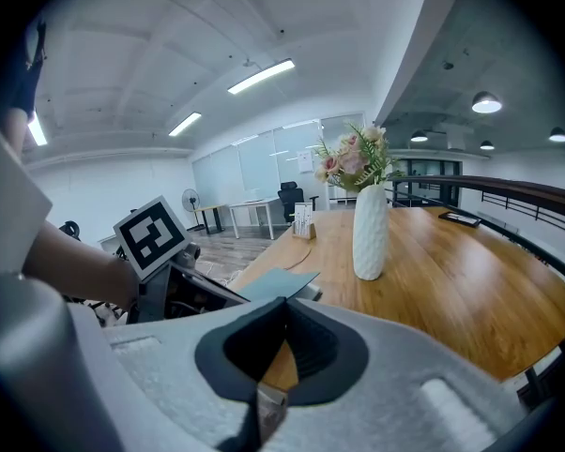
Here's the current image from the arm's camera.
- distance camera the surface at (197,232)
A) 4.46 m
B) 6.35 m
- A
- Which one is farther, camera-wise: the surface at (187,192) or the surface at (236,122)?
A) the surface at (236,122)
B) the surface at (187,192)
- B
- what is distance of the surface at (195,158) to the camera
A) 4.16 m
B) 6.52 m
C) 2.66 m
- A
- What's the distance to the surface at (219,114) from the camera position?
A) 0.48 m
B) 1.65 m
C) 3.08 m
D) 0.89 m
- C
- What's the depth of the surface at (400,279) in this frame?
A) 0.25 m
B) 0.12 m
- A
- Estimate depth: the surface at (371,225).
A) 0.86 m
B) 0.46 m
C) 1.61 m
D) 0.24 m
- D
